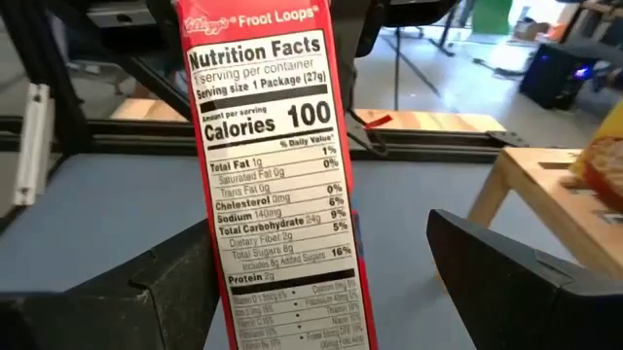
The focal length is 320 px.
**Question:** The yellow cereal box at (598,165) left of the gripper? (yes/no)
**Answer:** No

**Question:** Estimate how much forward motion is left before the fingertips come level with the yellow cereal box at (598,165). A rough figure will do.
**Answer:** About 0.09m.

